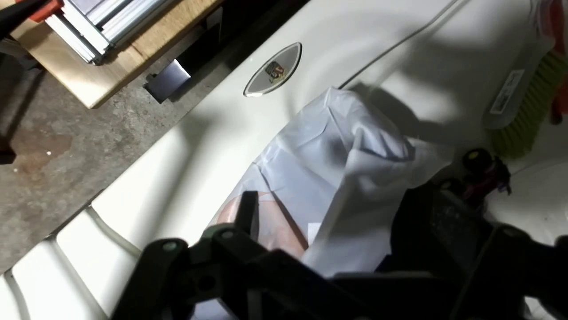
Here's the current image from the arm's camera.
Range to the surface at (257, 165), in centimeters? 35
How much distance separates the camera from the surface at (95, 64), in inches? 16
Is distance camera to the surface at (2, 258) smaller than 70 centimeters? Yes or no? No.
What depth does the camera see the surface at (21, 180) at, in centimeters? 114
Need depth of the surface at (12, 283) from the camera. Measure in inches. 15
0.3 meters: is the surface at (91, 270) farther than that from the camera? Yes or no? Yes.
